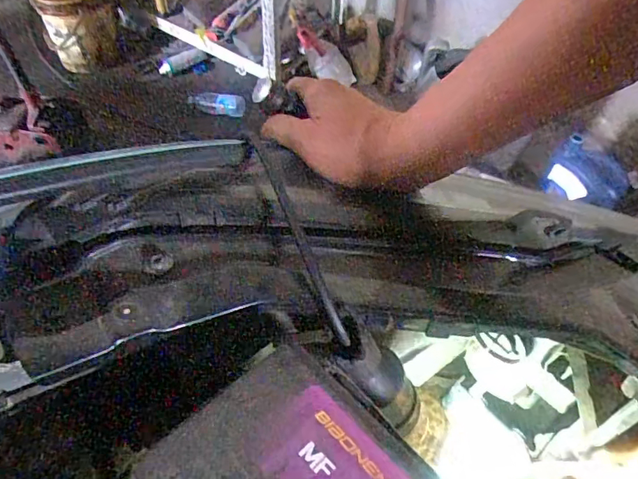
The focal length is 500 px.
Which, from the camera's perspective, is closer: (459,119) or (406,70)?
(459,119)

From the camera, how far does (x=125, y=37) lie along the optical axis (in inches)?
67.83

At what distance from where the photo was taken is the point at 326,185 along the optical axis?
344 mm

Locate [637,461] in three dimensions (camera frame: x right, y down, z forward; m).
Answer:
(0.215, 0.150, 0.353)

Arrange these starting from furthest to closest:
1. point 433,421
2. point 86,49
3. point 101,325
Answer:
point 86,49, point 433,421, point 101,325

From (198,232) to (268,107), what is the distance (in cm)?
11.2

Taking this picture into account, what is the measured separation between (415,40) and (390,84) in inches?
10.69

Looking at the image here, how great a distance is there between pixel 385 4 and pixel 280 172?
82.61 inches

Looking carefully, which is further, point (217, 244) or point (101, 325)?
point (217, 244)

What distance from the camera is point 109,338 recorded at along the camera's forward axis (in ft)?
0.848

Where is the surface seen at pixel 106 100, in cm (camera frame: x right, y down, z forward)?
(-77.5, -50.7, 178.5)

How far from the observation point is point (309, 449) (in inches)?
8.72

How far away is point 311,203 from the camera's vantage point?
338 millimetres

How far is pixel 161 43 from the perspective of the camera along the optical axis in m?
1.759

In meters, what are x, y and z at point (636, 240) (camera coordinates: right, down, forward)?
(0.234, 0.001, 0.380)

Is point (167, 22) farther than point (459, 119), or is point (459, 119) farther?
point (167, 22)

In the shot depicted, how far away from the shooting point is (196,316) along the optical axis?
27.5cm

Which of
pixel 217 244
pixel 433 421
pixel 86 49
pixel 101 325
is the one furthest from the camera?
pixel 86 49

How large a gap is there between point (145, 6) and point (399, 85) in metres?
0.945

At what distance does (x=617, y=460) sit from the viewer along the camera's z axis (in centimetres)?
36.8

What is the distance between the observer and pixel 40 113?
4.728ft

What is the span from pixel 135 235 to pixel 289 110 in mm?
141

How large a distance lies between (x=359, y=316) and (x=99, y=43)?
1.770 meters
